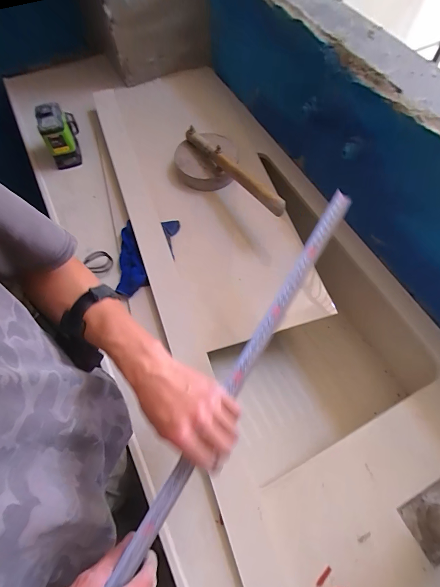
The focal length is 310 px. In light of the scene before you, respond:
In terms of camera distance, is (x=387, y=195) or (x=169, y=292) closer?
(x=387, y=195)

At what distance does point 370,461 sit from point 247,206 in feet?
1.851

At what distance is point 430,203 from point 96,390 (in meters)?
0.629

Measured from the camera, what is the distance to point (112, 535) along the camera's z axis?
38.9cm

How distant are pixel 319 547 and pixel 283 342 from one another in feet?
1.291

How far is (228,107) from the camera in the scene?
3.294 ft

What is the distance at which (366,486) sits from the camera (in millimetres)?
496

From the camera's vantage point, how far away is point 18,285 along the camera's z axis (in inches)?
15.37

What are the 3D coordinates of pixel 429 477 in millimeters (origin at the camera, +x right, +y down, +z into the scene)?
(341, 299, 504)

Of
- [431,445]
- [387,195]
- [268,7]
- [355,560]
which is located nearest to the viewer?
[355,560]

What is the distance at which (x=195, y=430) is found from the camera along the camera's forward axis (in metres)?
0.331

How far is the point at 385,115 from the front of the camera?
52.9cm

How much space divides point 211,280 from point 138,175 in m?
0.349

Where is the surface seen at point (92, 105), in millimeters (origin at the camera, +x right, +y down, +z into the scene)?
(-374, -552, 909)

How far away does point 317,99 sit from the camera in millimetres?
629

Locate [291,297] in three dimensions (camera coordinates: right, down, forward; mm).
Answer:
(99, 6, 429)

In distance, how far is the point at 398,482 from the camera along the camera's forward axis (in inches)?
19.69

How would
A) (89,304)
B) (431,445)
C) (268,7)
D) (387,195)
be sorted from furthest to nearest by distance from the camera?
(268,7), (387,195), (431,445), (89,304)

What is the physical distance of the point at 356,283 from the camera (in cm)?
67.6

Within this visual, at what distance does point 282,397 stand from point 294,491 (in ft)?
0.670

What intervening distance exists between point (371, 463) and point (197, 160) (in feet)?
2.421

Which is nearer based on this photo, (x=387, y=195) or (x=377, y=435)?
(x=377, y=435)

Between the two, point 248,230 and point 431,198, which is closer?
point 431,198
